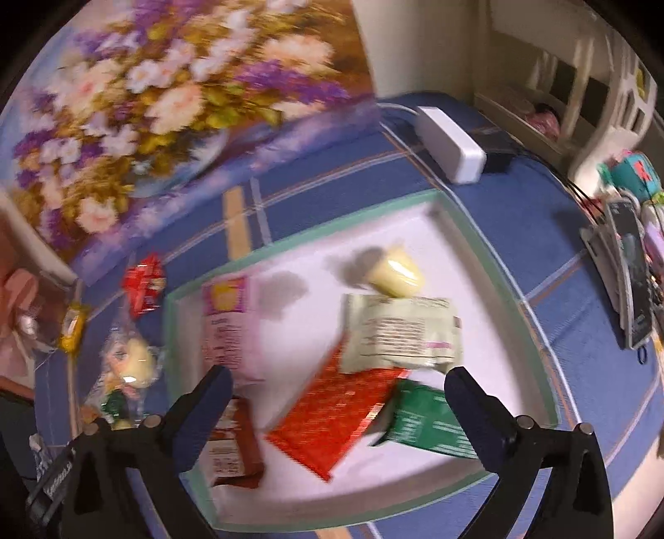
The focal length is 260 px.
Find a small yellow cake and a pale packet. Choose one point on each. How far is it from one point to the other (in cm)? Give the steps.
Small yellow cake: at (396, 270), depth: about 18.1 cm
Pale packet: at (403, 332), depth: about 17.1 cm
Offset in the image plane: about 4.4 cm
Depth offset = 18.1 - 17.1 = 1.0 cm
Total distance = sqrt(offset in the image plane^2 + depth offset^2) = sqrt(4.4^2 + 1.0^2) = 4.5 cm
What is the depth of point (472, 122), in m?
0.29
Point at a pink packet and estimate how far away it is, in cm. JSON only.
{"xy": [228, 324], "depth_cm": 18.7}
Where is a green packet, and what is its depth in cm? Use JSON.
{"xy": [428, 423], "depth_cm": 14.1}
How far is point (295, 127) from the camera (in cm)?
27.2
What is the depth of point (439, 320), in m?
0.17
